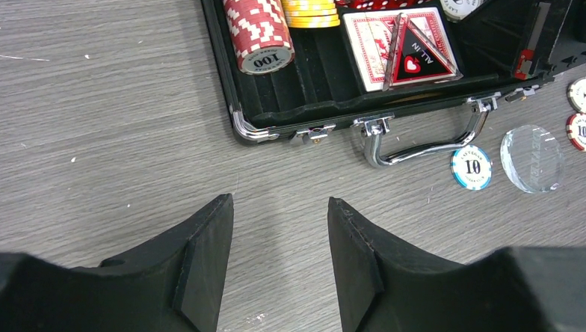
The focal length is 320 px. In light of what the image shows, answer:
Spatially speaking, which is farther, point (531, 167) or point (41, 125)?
point (531, 167)

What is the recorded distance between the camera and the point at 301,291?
0.736 ft

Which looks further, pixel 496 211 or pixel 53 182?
pixel 496 211

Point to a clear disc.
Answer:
(532,158)

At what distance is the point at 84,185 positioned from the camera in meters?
0.201

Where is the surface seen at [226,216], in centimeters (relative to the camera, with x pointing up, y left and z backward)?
(-2.0, 2.7, -13.0)

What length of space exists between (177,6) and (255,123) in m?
0.120

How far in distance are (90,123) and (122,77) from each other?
0.039 m

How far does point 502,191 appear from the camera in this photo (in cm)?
28.8

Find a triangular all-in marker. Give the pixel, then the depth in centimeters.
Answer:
[416, 53], 25.0 centimeters

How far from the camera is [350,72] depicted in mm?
247

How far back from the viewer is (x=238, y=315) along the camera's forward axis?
0.690 ft

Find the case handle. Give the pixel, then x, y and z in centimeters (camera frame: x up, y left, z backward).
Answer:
(424, 149), at (1.4, -10.6, -26.3)

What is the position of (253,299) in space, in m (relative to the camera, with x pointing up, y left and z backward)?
(-0.089, 0.027, -0.215)

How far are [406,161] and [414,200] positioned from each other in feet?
0.106

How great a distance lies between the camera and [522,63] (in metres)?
0.224

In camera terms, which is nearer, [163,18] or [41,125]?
[41,125]

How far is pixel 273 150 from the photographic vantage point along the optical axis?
239 millimetres

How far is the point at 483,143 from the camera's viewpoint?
29.4cm

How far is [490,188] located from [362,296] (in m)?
0.258
